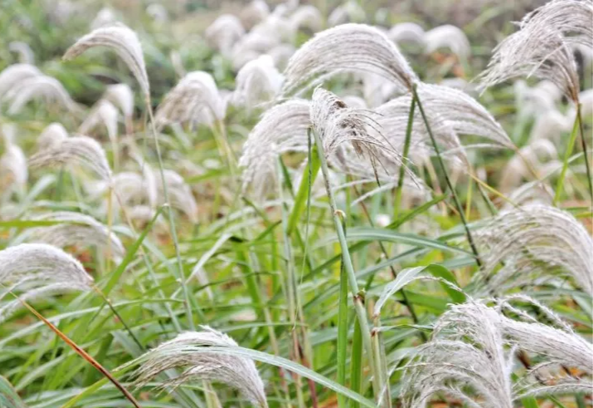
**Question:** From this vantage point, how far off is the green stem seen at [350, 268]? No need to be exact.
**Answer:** 213 centimetres

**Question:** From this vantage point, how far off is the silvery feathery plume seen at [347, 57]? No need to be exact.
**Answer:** 240 centimetres

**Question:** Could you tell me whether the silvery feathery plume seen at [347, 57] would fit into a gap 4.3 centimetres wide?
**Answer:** nope

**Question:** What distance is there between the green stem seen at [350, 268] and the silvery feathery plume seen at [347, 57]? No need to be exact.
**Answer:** 49 centimetres

